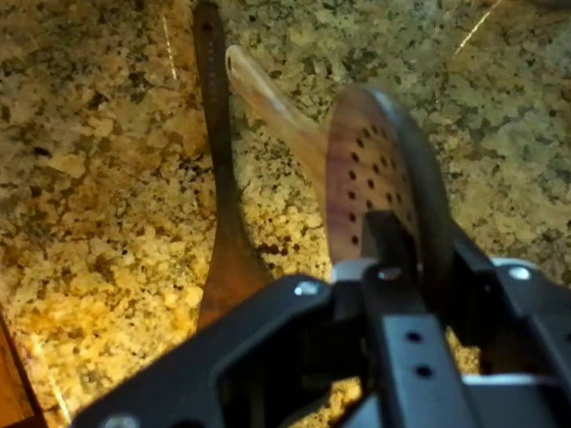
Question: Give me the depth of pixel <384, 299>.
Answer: 0.116 meters

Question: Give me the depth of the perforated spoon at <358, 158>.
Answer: 0.180 meters

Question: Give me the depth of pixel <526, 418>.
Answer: 0.087 meters

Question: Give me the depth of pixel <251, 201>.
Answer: 0.431 meters

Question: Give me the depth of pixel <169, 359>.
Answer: 0.099 meters

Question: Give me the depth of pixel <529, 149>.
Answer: 0.459 meters

